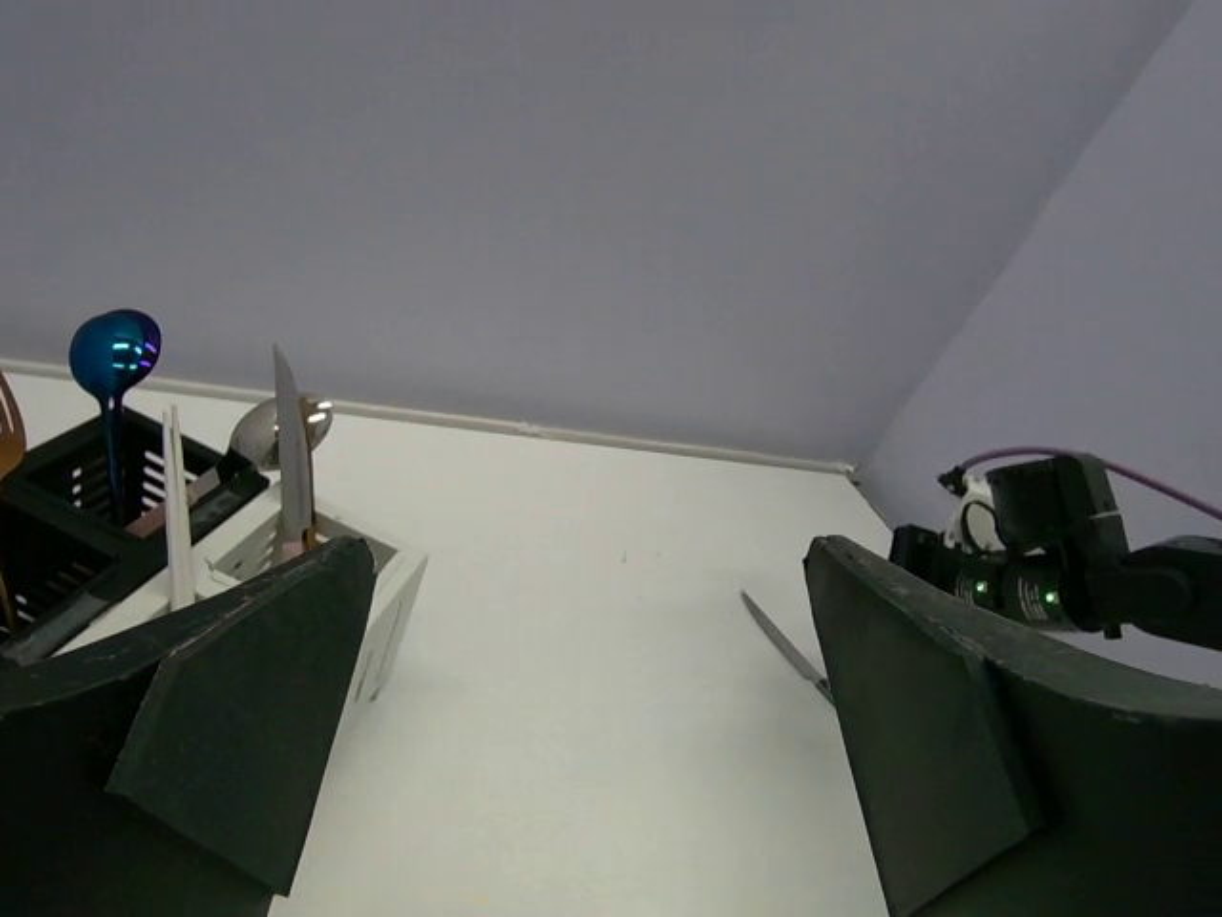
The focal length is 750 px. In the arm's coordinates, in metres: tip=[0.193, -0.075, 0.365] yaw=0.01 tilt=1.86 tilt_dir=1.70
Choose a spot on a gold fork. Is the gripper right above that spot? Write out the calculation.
Gold fork: pixel (10, 415)
Going straight down, the gripper lands: below the image
Error right in the image ≈ -0.254 m
Error up in the image ≈ 0.221 m
Image right, in the arm's axes = (cos(yaw), sin(yaw)) = (cos(0.01), sin(0.01)) = (1.000, 0.010)
Image up, in the arm's axes = (-sin(yaw), cos(yaw)) = (-0.010, 1.000)
Move = error right · image right + error up · image up = -0.254 · (1.000, 0.010) + 0.221 · (-0.010, 1.000) = (-0.256, 0.218) m
Target = tip + move = (0.193, -0.075) + (-0.256, 0.218) = (-0.063, 0.143) m
Distance to move = √((-0.256)² + 0.218²) = 0.336 m
Lined up (within 0.02 m)? 0.336 ≥ 0.02, so no
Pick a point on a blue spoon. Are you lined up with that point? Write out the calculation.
Blue spoon: pixel (117, 344)
Going straight down, the gripper lands: below the image
Error right in the image ≈ -0.242 m
Error up in the image ≈ 0.295 m
Image right, in the arm's axes = (cos(yaw), sin(yaw)) = (cos(0.01), sin(0.01)) = (1.000, 0.010)
Image up, in the arm's axes = (-sin(yaw), cos(yaw)) = (-0.010, 1.000)
Move = error right · image right + error up · image up = -0.242 · (1.000, 0.010) + 0.295 · (-0.010, 1.000) = (-0.245, 0.293) m
Target = tip + move = (0.193, -0.075) + (-0.245, 0.293) = (-0.052, 0.218) m
Distance to move = √((-0.245)² + 0.293²) = 0.382 m
Lined up (within 0.02 m)? 0.382 ≥ 0.02, so no
